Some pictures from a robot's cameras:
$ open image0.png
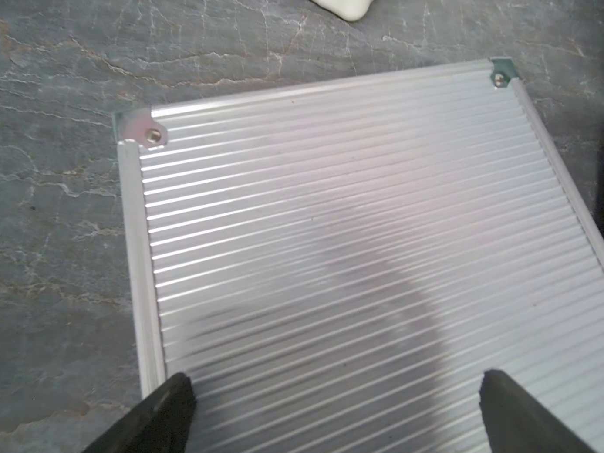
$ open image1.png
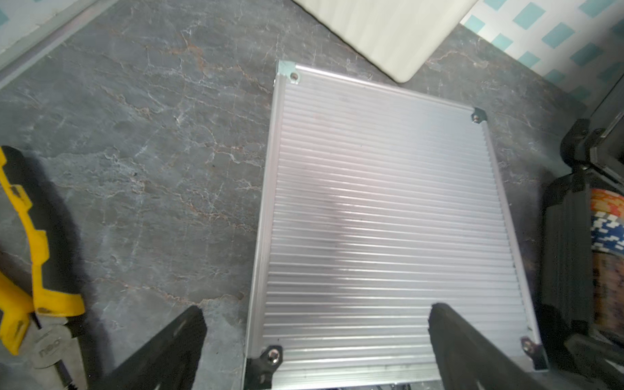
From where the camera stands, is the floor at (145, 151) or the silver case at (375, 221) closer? silver case
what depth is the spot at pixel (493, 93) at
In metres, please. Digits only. 0.341
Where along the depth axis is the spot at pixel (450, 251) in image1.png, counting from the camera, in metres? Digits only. 0.167
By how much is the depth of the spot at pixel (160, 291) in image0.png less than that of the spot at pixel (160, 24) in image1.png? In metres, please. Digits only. 0.124
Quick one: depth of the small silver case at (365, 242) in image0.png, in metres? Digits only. 0.124
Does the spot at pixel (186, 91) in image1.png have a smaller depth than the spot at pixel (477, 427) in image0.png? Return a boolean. false
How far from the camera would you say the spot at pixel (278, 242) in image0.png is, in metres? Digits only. 0.122
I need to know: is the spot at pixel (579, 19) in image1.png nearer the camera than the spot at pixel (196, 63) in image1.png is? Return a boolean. false
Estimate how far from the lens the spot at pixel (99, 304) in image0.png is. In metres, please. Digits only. 0.172
